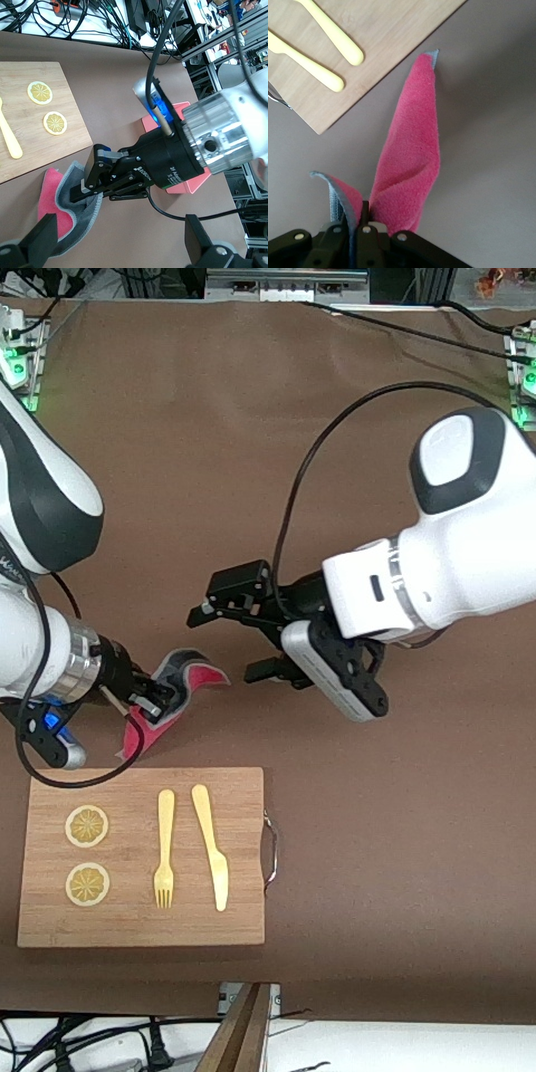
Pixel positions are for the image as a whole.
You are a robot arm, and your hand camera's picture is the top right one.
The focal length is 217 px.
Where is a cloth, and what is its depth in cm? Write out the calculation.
Position in the image: (411, 151)
Endpoints: (386, 137), (439, 155)
Size in pixels = sqrt((439 - 386)**2 + (155 - 137)**2) = 56 px
Physical size ~ 5.5 cm
Distance = focal length * physical size / size in pixels = 217 * 5.5 / 56 = 21.3 cm
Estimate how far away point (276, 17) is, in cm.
28.5
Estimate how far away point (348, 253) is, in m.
0.118
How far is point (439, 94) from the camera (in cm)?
28.6
